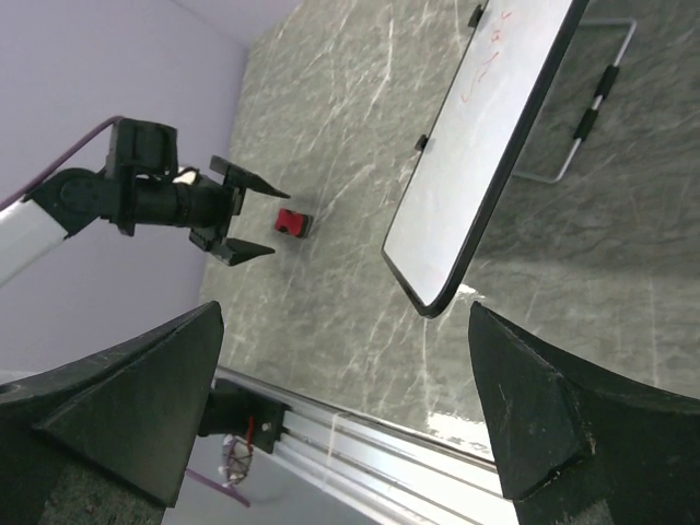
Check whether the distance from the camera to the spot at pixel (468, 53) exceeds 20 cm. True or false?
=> True
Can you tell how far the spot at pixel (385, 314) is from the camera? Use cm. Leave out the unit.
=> 50.1
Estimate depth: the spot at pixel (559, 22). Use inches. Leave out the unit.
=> 7.3
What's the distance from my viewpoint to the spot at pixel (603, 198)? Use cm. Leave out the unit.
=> 35.3
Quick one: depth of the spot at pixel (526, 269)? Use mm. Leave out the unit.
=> 388
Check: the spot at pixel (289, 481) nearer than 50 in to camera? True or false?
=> True
